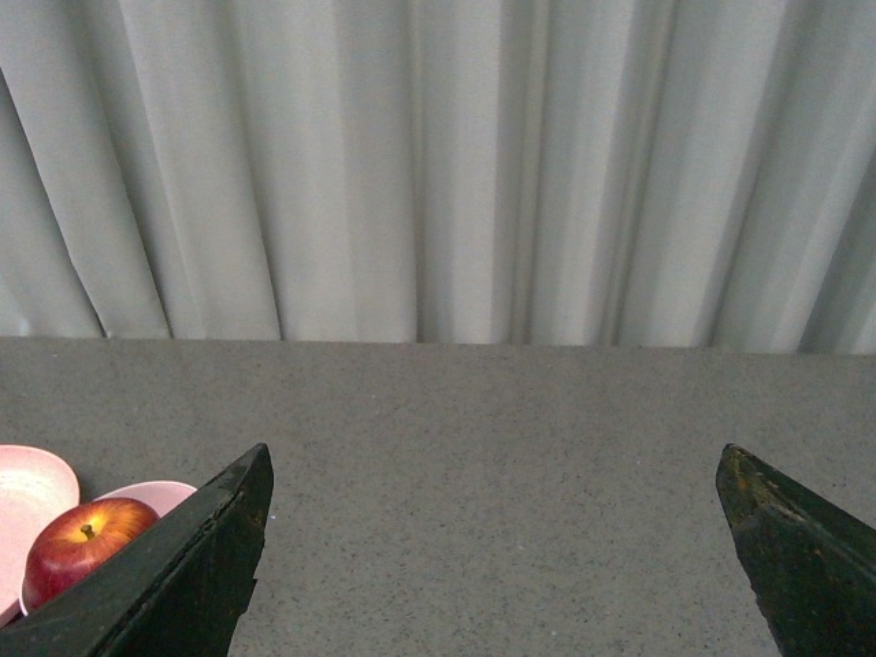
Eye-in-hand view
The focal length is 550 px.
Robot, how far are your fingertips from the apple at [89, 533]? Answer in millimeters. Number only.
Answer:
329
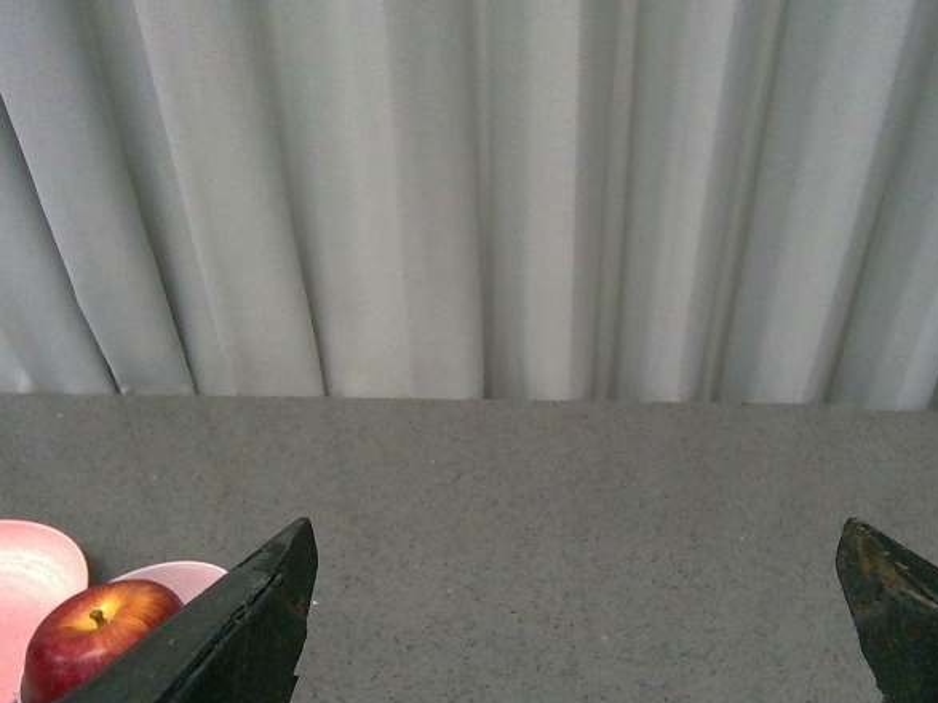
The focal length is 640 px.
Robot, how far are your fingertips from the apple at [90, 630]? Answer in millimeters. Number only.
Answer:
327
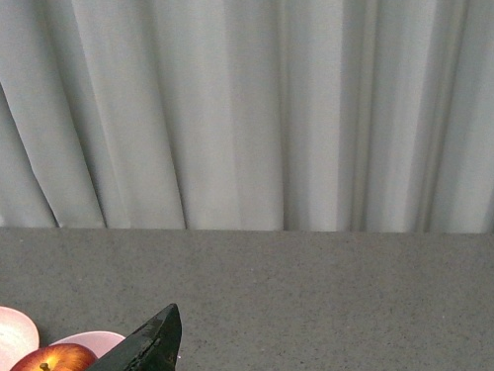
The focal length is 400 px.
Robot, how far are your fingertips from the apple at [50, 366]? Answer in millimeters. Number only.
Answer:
331
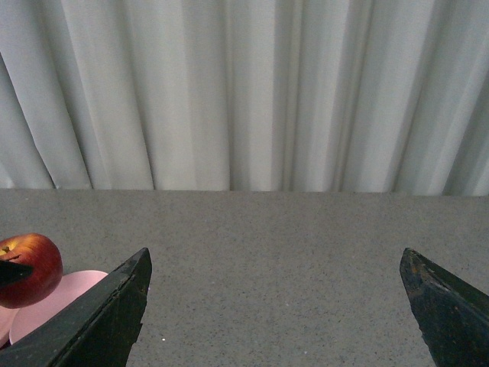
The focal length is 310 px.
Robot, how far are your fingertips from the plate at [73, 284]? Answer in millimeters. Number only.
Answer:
416
